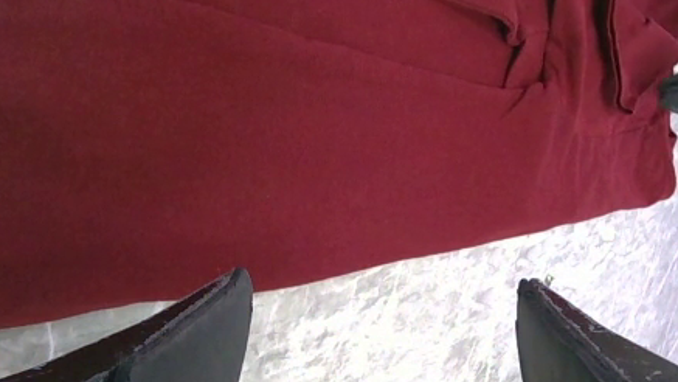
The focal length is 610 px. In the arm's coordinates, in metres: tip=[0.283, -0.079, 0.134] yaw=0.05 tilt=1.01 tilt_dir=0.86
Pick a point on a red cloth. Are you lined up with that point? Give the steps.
Red cloth: at (295, 62)
Spot straight below the gripper: (158, 215)
Gap right in the image ≈ 0.063 m
Gap up in the image ≈ 0.058 m
Image right, in the arm's axes = (cos(yaw), sin(yaw)) = (cos(0.05), sin(0.05)) = (0.999, 0.050)
Image up, in the arm's axes = (-sin(yaw), cos(yaw)) = (-0.050, 0.999)
Move = gap right × image right + gap up × image up = 0.063 × (0.999, 0.050) + 0.058 × (-0.050, 0.999) = (0.060, 0.061) m
New position = tip + move = (0.283, -0.079) + (0.060, 0.061) = (0.343, -0.018) m
Length of the move = √(0.060² + 0.061²) = 0.086 m
Lined up (within 0.02 m)? 0.086 ≥ 0.02, so no
